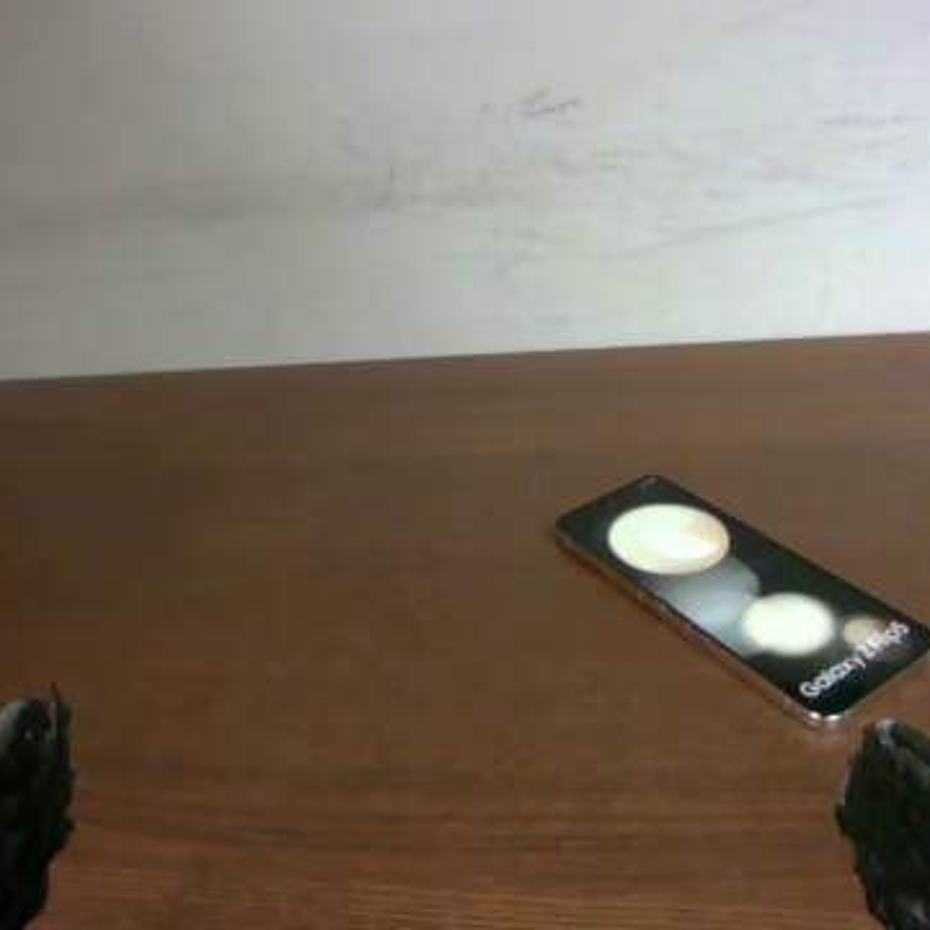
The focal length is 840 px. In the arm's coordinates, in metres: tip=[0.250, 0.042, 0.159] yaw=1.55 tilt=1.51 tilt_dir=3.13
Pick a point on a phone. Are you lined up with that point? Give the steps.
Phone: pixel (791, 623)
Spot straight below the gripper: below the image
Gap right in the image ≈ 0.111 m
Gap up in the image ≈ 0.201 m
Image right, in the arm's axes = (cos(yaw), sin(yaw)) = (cos(1.55), sin(1.55)) = (0.021, 1.000)
Image up, in the arm's axes = (-sin(yaw), cos(yaw)) = (-1.000, 0.021)
Move = gap right × image right + gap up × image up = 0.111 × (0.021, 1.000) + 0.201 × (-1.000, 0.021) = (-0.199, 0.115) m
Goal = tip + move = (0.250, 0.042) + (-0.199, 0.115) = (0.051, 0.157) m
Distance to move = √((-0.199)² + 0.115²) = 0.230 m
Lined up (within 0.02 m)? 0.230 ≥ 0.02, so no
